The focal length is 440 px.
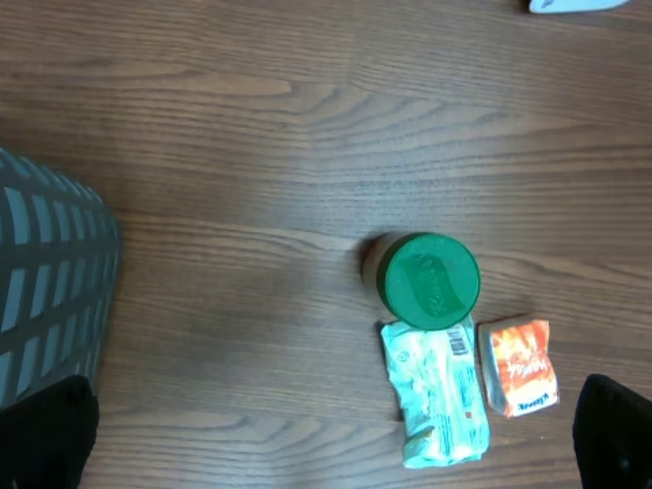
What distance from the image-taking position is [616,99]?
1.285ft

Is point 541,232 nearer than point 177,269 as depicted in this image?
No

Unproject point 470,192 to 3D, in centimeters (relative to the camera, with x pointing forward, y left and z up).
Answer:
(38.3, -12.4, 4.5)

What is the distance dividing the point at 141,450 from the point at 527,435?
1.108 ft

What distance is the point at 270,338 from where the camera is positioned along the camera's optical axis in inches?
14.72

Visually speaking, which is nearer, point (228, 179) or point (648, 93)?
point (228, 179)

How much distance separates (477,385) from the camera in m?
0.359

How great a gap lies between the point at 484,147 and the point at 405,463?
271 mm

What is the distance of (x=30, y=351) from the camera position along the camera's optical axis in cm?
19.8

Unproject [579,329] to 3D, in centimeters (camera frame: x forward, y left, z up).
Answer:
(39.6, -22.4, -7.5)

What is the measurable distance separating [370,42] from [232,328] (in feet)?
0.874

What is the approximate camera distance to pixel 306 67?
36.8 centimetres

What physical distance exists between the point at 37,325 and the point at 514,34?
1.345 feet

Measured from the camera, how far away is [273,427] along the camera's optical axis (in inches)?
14.85

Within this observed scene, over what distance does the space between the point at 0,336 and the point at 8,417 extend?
12.1 cm

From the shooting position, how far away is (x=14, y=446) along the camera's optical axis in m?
0.069

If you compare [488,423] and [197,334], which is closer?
[197,334]

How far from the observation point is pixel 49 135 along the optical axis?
0.352m

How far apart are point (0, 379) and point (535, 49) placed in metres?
0.438

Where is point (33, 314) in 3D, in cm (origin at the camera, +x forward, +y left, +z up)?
(19.3, 13.2, -3.2)

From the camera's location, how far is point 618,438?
82 mm
